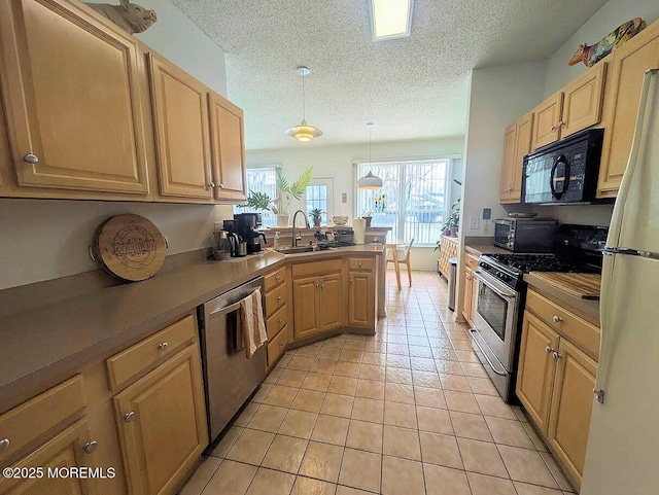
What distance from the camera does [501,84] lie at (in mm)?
2666

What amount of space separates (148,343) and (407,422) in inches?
59.3

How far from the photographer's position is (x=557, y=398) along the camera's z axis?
131 cm

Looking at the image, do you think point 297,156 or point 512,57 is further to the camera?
point 297,156

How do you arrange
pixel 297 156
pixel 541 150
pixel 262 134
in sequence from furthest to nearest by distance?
pixel 297 156
pixel 262 134
pixel 541 150

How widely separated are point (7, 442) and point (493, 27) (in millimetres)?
3300

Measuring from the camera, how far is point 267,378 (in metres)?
2.11

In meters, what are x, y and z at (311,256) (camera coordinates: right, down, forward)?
(-0.17, 0.09, 2.48)

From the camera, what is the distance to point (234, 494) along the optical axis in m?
1.24

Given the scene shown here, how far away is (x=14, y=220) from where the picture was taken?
1106 millimetres

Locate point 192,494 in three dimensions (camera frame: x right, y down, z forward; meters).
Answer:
(-0.64, 1.14, 1.24)

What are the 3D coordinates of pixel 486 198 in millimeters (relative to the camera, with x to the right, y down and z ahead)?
(1652, -520, 2818)

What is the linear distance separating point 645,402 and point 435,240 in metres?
5.15

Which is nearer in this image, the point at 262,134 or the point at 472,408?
the point at 472,408

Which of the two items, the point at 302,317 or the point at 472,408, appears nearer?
the point at 472,408

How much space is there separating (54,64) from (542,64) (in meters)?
3.59

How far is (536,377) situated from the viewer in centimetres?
149

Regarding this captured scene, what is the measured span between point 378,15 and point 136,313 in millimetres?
2410

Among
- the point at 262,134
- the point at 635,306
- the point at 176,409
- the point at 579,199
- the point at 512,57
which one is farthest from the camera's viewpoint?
the point at 262,134

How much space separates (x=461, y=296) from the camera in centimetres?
304

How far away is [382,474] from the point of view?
1.33 metres

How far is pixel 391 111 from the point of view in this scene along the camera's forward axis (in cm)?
388

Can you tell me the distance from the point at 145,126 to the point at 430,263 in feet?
17.9
